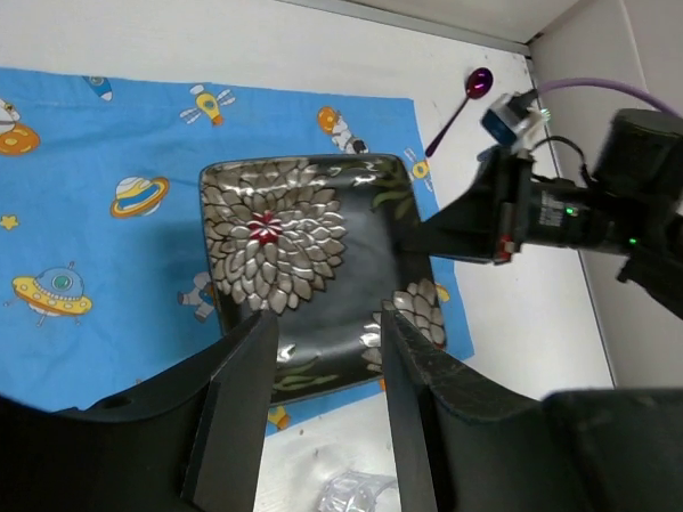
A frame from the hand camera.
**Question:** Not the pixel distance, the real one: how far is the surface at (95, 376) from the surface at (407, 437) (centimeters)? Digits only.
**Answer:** 34.7

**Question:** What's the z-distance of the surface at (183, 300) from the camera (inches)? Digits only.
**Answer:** 16.0

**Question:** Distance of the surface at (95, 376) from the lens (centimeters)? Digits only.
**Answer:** 35.6

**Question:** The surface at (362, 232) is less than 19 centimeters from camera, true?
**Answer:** No

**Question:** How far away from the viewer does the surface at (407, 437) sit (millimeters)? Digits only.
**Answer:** 89

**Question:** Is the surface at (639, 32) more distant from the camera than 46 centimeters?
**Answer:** Yes

